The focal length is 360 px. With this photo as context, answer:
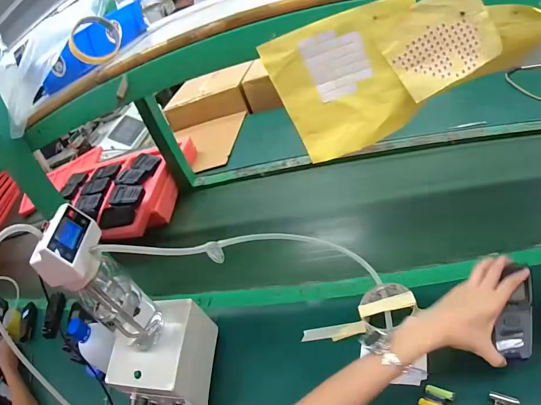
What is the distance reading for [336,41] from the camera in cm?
32.9

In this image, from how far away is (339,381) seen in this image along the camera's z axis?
331 millimetres

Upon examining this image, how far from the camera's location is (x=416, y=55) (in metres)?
0.32

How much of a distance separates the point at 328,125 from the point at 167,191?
2.036ft

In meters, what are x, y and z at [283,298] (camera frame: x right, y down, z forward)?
(0.017, 0.166, 0.612)

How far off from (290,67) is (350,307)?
392 mm

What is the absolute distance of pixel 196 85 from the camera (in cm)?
118.4

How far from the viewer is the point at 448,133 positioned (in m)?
0.76

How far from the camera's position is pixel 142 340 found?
1.713ft

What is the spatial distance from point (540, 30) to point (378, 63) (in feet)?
0.59

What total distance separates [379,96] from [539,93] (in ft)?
2.46

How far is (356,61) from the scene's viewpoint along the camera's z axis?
33.8 cm

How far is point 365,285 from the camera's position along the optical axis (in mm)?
583

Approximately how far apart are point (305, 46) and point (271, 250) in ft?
4.20

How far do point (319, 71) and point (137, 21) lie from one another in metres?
0.40

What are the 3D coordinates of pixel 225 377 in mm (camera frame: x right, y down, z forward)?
(-92, 280, 540)

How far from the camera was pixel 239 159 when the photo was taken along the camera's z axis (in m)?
0.99

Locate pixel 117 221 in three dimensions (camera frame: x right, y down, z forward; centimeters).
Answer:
(-40.2, 4.5, 86.0)
